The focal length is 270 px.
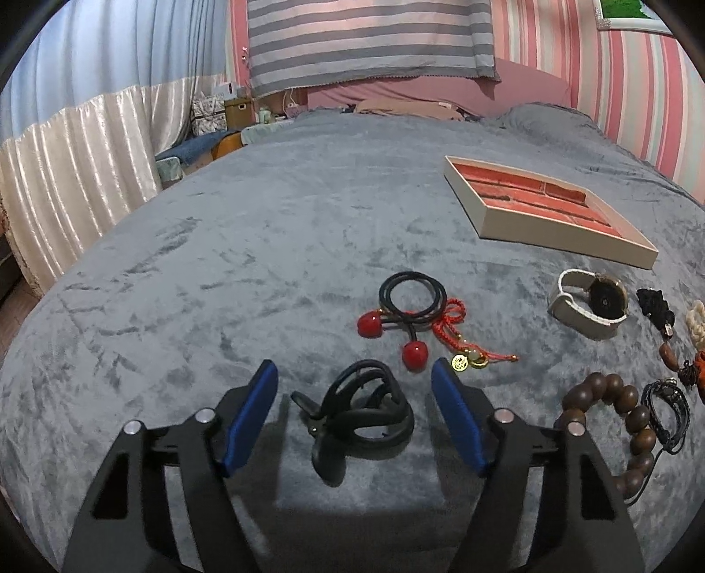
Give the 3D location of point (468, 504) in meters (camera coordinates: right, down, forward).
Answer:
(0.053, 0.099, 0.087)

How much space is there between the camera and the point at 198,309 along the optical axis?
0.189 m

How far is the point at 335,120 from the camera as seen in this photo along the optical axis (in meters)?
1.076

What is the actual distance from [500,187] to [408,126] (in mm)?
701

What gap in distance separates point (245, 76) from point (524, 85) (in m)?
2.130

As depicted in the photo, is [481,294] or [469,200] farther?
[469,200]

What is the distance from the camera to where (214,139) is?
1.489m

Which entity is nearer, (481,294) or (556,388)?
(556,388)

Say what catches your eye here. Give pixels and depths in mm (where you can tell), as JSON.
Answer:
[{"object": "beige watch", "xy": [588, 303]}, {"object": "wooden bead bracelet", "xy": [630, 422]}, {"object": "shallow cream tray", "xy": [546, 236], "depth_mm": 239}, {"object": "grey plush bed cover", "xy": [273, 247], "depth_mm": 254}, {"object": "red knotted charm", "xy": [458, 335], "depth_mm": 162}]

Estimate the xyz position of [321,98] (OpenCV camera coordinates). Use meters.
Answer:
(-0.223, -1.346, 1.571)

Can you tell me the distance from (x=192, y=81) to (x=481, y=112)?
6.844ft

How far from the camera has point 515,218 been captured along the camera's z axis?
235 millimetres

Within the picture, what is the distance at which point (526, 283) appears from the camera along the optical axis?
200 mm

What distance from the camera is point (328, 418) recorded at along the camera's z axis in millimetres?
102

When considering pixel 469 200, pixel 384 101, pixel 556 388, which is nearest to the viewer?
pixel 556 388

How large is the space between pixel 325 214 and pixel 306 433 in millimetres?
241

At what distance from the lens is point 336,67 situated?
4.554 ft

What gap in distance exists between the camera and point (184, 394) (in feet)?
0.432
